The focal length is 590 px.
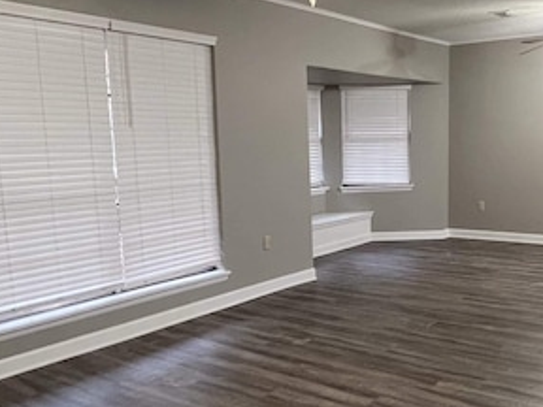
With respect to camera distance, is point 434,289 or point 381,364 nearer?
point 381,364

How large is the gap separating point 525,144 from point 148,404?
571 cm

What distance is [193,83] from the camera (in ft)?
15.2

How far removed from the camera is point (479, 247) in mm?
6910

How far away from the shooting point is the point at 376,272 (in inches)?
233

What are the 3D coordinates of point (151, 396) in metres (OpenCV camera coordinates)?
(-0.63, 1.04, 3.22)

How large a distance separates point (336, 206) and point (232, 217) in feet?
10.0

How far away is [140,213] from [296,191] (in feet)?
5.31

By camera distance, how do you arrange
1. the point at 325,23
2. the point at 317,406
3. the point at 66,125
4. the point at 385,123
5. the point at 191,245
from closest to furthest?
the point at 317,406, the point at 66,125, the point at 191,245, the point at 325,23, the point at 385,123

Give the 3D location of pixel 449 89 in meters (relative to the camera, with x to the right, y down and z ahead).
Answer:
(2.35, -1.49, 7.56)

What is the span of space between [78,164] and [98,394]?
1489mm

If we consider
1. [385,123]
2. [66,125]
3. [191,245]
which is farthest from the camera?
[385,123]

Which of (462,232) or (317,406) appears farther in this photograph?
(462,232)

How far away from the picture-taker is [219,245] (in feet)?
16.0

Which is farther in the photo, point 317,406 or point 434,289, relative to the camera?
point 434,289

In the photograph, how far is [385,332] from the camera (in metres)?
4.04

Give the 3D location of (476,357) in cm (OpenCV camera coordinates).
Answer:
(127, 95, 346)

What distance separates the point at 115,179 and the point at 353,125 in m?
4.14

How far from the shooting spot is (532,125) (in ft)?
22.7

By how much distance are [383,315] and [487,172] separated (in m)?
3.72

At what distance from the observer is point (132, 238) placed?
4.34 metres

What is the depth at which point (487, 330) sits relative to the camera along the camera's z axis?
3936 millimetres

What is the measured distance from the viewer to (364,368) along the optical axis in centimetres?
341
